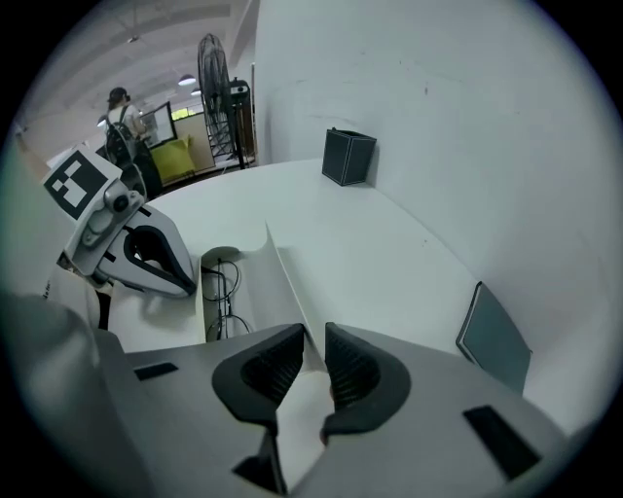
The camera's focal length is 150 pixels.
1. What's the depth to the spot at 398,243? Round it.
25 cm
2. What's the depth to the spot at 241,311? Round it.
15 cm
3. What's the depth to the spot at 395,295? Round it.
18 cm
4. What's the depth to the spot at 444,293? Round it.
19 cm
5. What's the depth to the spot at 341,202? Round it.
31 cm
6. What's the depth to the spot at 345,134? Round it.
27 cm
